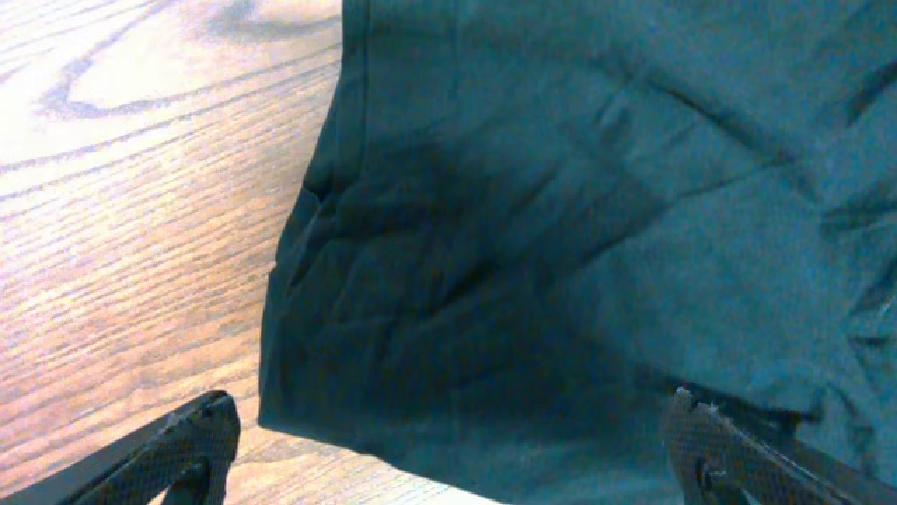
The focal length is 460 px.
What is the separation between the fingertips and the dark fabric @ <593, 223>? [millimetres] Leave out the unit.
155
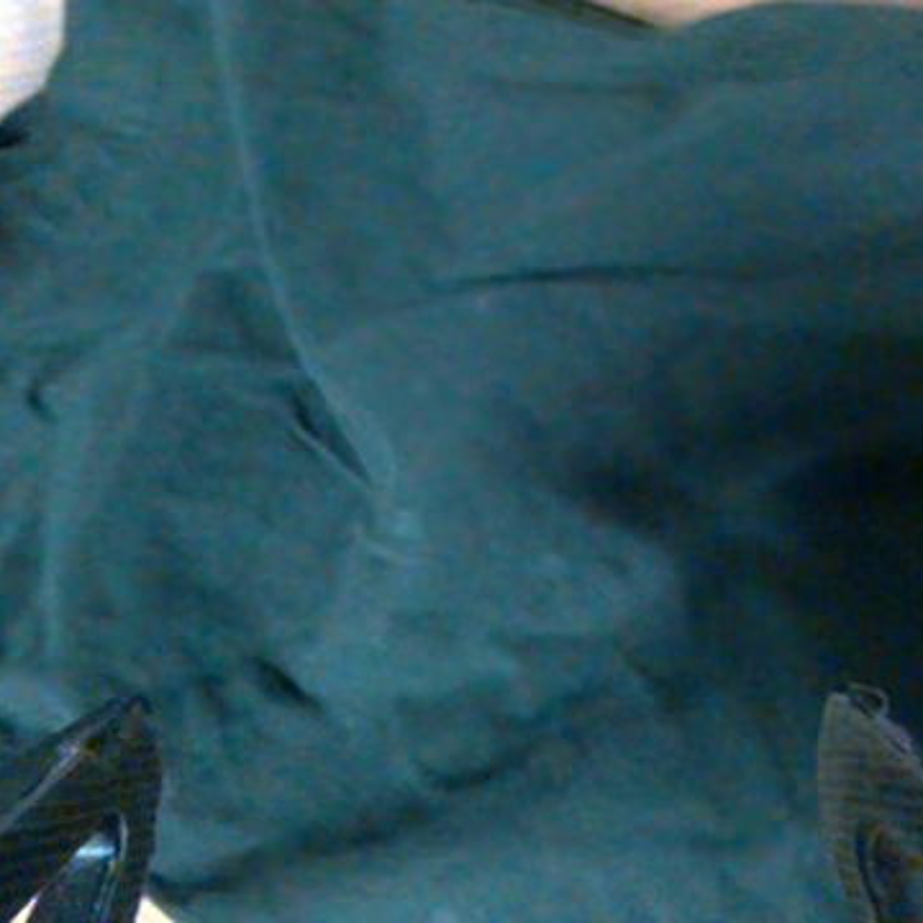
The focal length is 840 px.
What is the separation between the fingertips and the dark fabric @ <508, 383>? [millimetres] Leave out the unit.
124
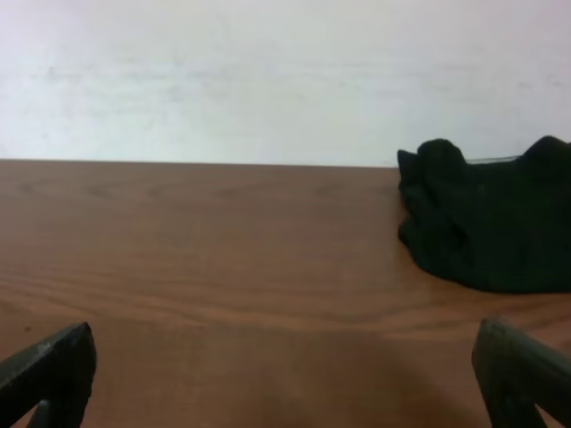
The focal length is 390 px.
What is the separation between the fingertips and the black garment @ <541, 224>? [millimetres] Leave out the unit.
400
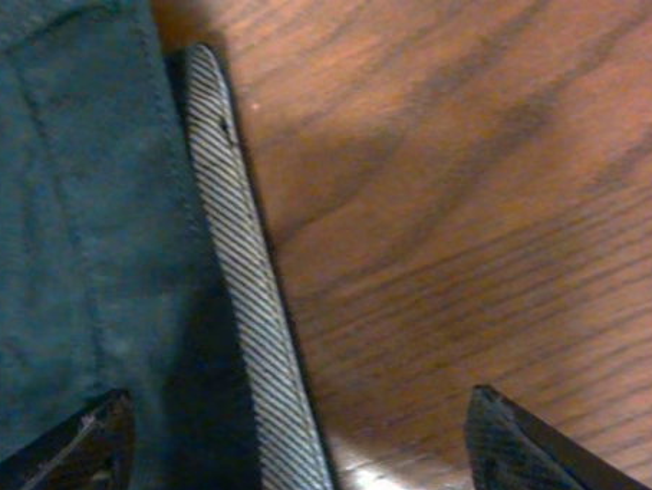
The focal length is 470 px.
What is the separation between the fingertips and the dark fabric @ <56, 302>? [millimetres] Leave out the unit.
73
